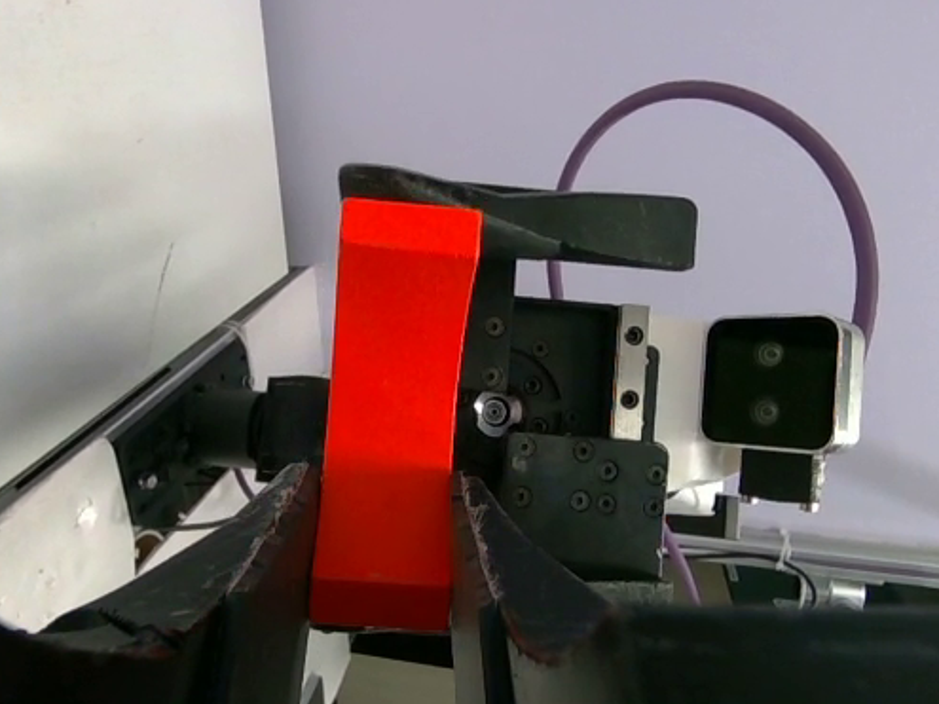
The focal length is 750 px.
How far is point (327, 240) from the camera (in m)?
0.808
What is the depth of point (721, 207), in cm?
69.3
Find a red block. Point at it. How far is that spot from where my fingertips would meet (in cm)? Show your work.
Where the fingertips would meet: at (381, 485), depth ≈ 14.9 cm
Red block: at (408, 257), depth ≈ 13.8 cm
Ahead = object depth - fingertip depth = 13.8 - 14.9 = -1.1 cm
Right of the fingertips ≈ 0.6 cm
Down from the fingertips ≈ -4.3 cm
Straight-line distance = √(ahead² + right² + down²) = √((-1.1)² + 0.6² + (-4.3)²) = 4.5 cm
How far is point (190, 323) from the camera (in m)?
0.603
